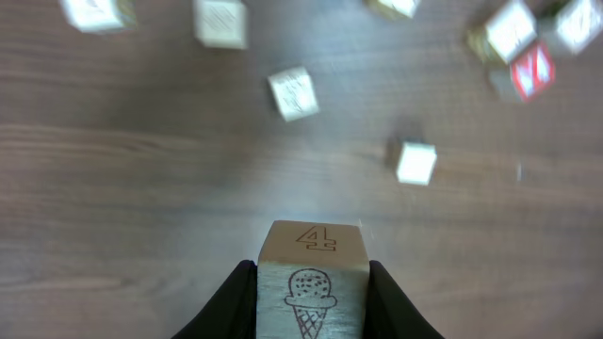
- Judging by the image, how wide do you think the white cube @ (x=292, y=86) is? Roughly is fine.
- 3 centimetres
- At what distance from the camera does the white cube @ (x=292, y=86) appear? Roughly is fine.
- 23 centimetres
